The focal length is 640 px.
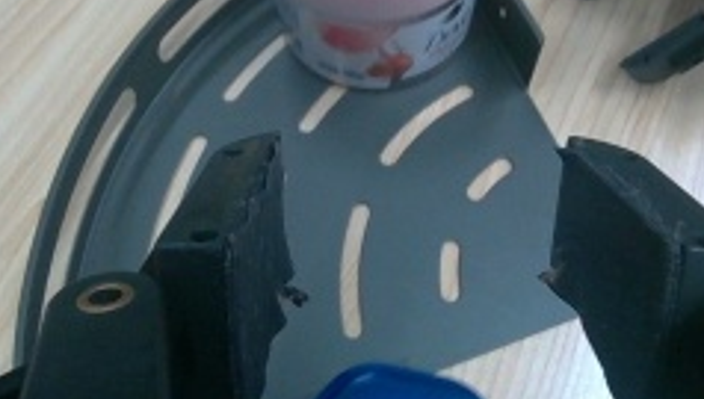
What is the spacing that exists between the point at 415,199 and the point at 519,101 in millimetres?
69

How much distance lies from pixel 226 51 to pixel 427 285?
14.8cm

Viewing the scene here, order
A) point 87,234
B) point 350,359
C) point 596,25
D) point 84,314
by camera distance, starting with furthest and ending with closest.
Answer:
point 596,25, point 87,234, point 350,359, point 84,314

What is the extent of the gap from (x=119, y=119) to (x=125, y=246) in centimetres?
6.0

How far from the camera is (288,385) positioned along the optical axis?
0.25 m

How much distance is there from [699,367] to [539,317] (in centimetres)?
17.9

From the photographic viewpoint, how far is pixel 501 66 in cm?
29.9

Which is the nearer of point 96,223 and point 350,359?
point 350,359

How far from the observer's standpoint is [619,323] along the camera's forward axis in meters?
0.09

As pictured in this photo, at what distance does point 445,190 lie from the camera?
0.903 ft

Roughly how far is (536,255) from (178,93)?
177 millimetres

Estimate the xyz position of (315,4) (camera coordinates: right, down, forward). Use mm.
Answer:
(-15, -77, 250)

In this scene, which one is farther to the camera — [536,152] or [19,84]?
[19,84]

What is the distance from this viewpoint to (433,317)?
0.25 meters

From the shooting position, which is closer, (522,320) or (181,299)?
(181,299)

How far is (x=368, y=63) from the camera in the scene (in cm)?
27.6

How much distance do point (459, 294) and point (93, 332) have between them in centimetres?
20.5

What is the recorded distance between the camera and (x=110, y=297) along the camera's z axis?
0.07 meters

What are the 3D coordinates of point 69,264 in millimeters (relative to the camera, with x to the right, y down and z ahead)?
(-113, 26, 260)

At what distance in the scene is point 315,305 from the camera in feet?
0.84

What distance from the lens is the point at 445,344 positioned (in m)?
0.25

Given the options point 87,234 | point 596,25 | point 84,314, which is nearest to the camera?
point 84,314

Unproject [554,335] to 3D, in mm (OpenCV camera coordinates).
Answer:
(78, 52, 250)
